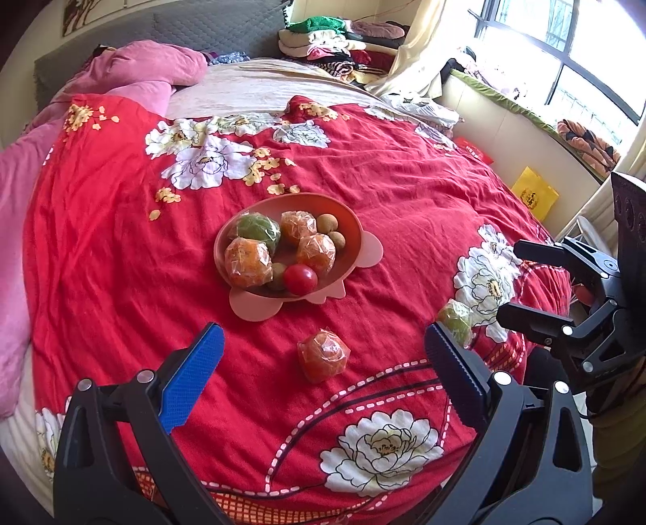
Q: In the robot's view, is the red cherry tomato seen at (299, 278) narrower than 2 inches?
A: Yes
B: No
A: A: Yes
Q: Tell me the move, in the camera's own directions (left/right, up/down, forward/back), that brings the red cherry tomato seen at (299, 278) to where the small brown longan seen at (326, 223) is.
A: 0.9 inches to the left, 2.1 inches down, 2.2 inches forward
B: 0.9 inches to the right, 2.1 inches up, 2.2 inches forward
C: 0.9 inches to the right, 2.1 inches down, 2.2 inches forward
D: 0.9 inches to the left, 2.1 inches up, 2.2 inches forward
A: B: 0.9 inches to the right, 2.1 inches up, 2.2 inches forward
